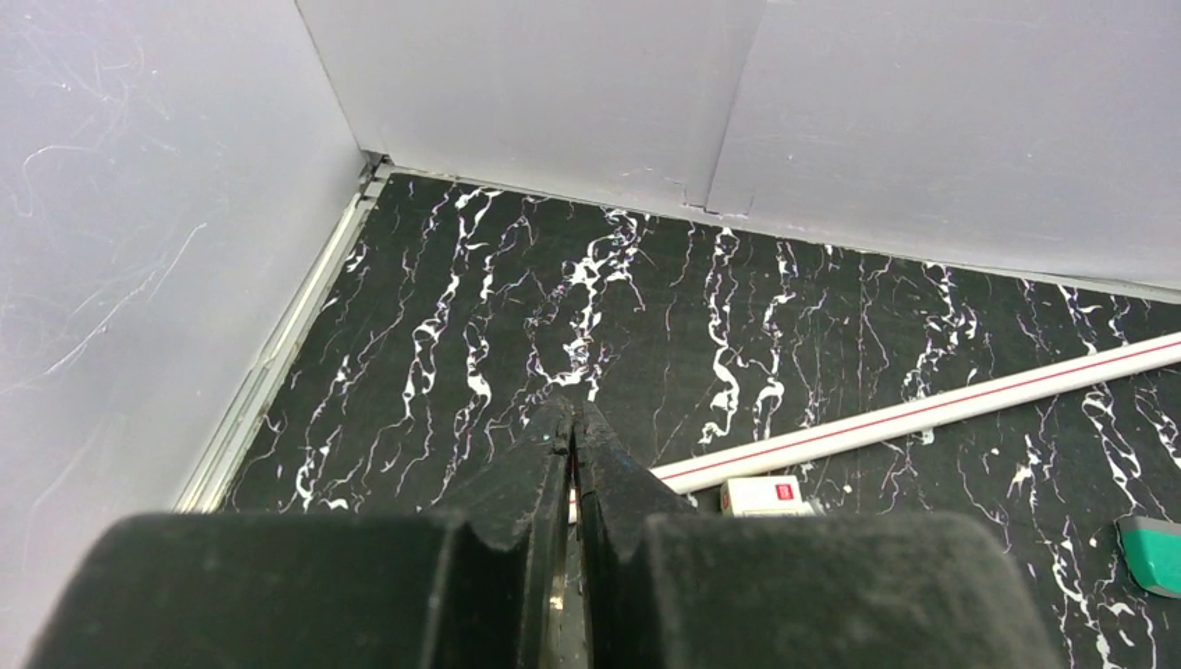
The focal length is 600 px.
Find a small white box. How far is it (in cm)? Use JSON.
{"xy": [761, 495], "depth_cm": 44.8}
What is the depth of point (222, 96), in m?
0.479
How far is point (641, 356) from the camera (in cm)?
55.3
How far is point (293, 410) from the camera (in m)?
0.527
